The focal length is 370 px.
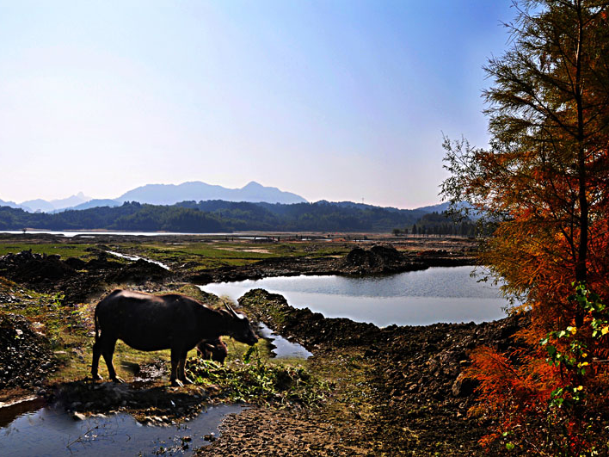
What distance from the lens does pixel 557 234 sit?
9665mm

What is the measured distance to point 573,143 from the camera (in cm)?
841

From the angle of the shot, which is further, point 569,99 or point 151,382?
point 151,382

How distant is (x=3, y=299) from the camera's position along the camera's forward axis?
56.4 feet

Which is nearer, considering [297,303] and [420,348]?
[420,348]

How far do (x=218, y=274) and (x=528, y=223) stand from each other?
142 feet

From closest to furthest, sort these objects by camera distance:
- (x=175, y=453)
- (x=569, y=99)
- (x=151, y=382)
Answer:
(x=175, y=453) < (x=569, y=99) < (x=151, y=382)

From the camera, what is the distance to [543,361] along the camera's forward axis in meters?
8.44

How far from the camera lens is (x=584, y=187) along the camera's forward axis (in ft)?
27.6

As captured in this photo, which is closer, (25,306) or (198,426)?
(198,426)

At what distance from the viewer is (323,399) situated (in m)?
11.6

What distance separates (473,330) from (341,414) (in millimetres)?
6971

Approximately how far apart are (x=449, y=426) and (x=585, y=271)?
16.8 feet

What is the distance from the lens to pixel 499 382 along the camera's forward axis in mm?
8921

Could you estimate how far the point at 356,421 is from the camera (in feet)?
33.5

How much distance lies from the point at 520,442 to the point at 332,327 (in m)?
12.8

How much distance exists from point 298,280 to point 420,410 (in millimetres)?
37817

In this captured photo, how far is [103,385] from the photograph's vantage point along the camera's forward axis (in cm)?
958

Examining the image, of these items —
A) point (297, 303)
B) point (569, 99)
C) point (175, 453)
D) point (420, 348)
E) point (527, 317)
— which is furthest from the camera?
point (297, 303)

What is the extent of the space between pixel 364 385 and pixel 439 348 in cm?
408

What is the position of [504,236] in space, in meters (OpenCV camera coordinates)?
(5.54, 0.22, 10.56)

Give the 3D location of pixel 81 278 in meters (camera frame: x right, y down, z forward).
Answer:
(-20.06, 4.49, 32.63)

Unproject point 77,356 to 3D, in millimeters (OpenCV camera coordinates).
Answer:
(-7137, 4036, 11429)
